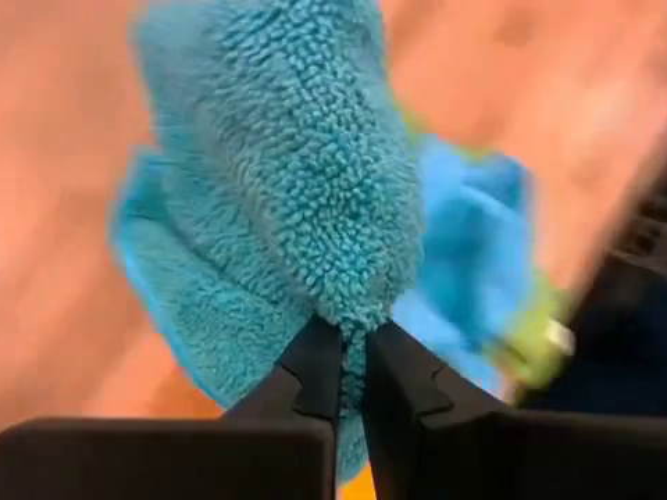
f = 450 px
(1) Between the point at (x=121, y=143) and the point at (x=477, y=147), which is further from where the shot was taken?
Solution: the point at (x=477, y=147)
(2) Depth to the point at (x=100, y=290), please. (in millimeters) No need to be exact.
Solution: 228 millimetres
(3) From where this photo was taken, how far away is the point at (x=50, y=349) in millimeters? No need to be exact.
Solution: 222 millimetres
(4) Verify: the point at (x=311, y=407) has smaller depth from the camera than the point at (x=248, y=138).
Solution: yes
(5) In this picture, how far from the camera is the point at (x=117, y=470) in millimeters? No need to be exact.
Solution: 34 millimetres
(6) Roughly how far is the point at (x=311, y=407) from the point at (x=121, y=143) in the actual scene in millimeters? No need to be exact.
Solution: 200 millimetres
